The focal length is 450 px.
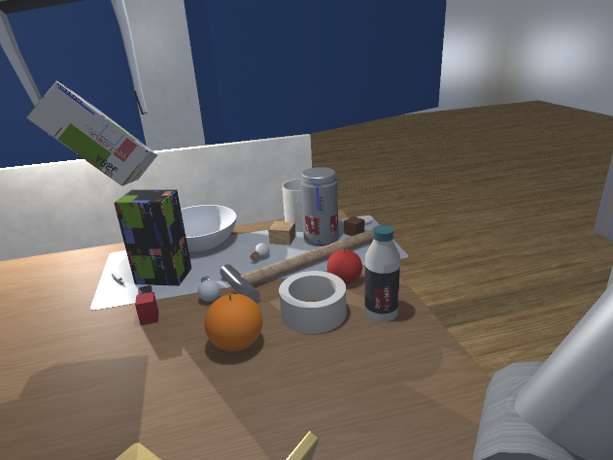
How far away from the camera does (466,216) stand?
280.1 centimetres

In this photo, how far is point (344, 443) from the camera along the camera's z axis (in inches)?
19.76

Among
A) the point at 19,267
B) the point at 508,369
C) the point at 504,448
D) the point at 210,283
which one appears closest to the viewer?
the point at 504,448

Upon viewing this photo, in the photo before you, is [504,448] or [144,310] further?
[144,310]

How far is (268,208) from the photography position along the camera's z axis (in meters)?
1.399

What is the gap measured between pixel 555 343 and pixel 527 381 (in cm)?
164.7

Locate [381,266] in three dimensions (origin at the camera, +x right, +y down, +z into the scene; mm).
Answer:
(110, 53, 653)

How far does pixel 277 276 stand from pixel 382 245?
0.804 feet

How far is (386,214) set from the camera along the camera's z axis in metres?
2.890

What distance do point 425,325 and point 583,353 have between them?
0.436 meters

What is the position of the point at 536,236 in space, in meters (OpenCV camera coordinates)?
(1.305, 0.036, 2.519)

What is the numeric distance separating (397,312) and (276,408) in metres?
0.258

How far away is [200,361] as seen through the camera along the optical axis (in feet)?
2.084

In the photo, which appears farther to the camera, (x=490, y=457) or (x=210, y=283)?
(x=210, y=283)

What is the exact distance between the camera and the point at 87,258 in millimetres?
937

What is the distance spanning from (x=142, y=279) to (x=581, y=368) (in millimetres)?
733

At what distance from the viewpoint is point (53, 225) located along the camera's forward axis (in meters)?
1.255

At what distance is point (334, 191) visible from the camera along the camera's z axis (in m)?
0.893

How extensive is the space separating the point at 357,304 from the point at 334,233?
0.735ft

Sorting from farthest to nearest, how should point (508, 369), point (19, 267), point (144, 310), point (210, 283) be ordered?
point (19, 267) > point (210, 283) > point (144, 310) > point (508, 369)

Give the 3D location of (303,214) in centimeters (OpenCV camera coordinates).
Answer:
(-0.6, -3.1, 92.4)

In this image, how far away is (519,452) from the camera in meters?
0.269
